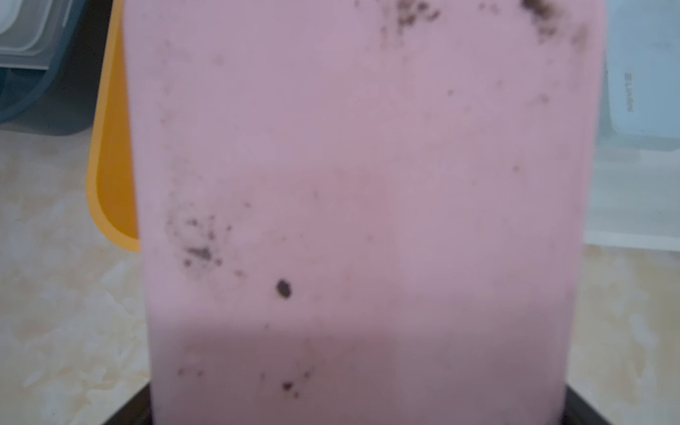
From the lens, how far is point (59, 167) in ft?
1.056

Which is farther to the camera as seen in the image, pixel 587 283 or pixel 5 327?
pixel 5 327

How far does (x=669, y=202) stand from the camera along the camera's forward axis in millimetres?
248

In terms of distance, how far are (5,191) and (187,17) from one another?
0.391m

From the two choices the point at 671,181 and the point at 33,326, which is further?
the point at 33,326

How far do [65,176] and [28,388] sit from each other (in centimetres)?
16.8

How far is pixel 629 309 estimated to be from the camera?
0.244 m

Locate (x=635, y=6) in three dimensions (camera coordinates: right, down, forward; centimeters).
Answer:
(21.5, -13.9, 21.5)

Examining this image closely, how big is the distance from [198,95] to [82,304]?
1.058ft

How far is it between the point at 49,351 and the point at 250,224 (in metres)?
0.341

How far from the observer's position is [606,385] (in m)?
0.239

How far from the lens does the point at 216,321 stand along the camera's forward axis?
6.7cm

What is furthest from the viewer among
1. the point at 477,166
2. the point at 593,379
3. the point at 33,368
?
the point at 33,368

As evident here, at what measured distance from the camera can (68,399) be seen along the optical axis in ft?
0.944

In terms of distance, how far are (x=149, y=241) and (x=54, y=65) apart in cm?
26.7

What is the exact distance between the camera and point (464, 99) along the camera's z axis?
0.055 m

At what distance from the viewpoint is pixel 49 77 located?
244 millimetres

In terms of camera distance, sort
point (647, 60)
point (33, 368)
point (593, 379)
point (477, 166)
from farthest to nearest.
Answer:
point (33, 368), point (593, 379), point (647, 60), point (477, 166)

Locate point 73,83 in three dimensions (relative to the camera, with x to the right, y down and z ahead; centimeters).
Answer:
(-20.0, -9.1, 25.4)

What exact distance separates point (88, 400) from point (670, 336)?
45.8 cm

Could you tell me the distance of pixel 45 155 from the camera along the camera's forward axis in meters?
0.325

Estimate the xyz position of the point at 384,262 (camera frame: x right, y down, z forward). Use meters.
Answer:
(0.009, 0.009, 0.062)

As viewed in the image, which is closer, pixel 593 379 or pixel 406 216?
pixel 406 216
